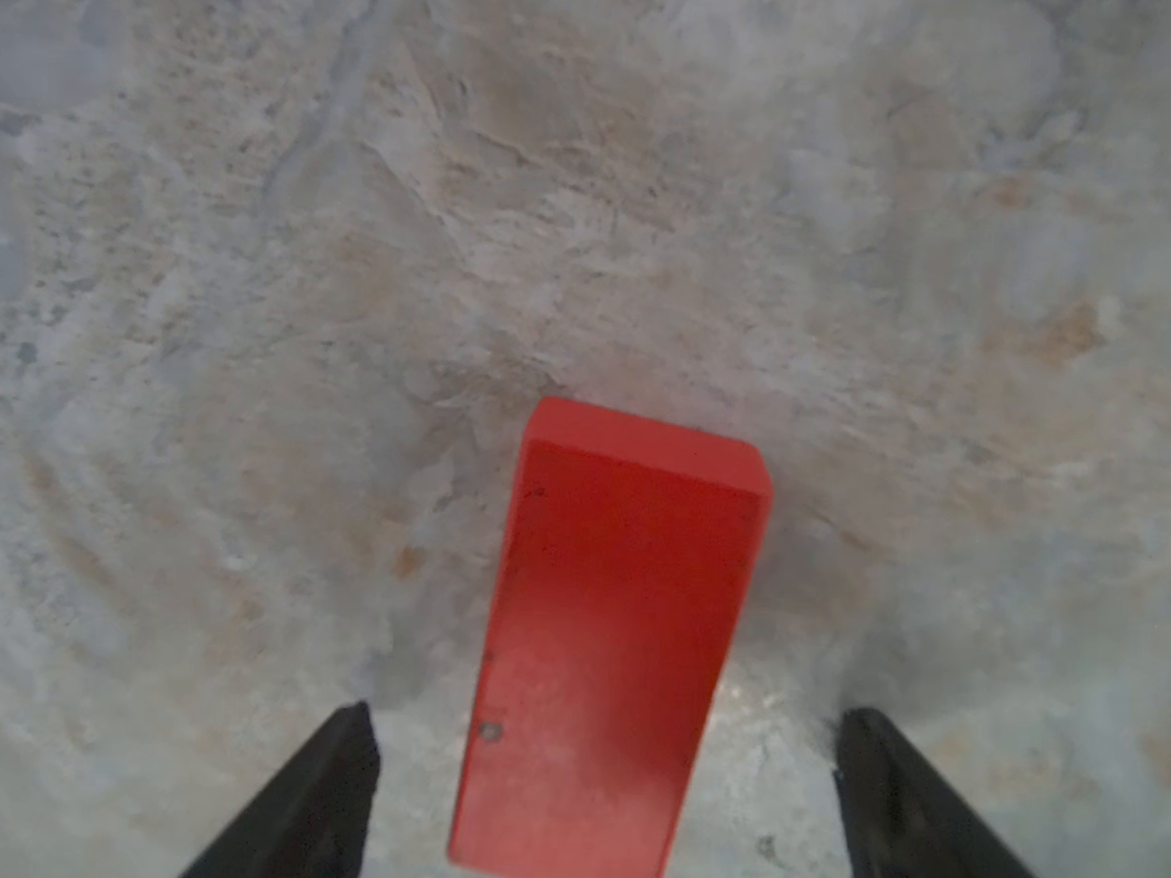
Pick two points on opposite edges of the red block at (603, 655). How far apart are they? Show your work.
True span ≈ 2.9 cm
Edges: (489, 628), (715, 682)
Apparent span = √((715 - 489)² + (682 - 628)²) = 232 px
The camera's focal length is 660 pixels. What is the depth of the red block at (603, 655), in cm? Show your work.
Depth = focal length · true span / apparent span = 660 · 2.9 / 232 = 8.2 cm
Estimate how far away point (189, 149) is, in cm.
8.8
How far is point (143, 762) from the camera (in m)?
0.11
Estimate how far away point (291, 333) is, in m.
0.09
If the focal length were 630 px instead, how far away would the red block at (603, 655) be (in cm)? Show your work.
Depth = focal length · true span / apparent span = 630 · 2.9 / 232 = 7.9 cm
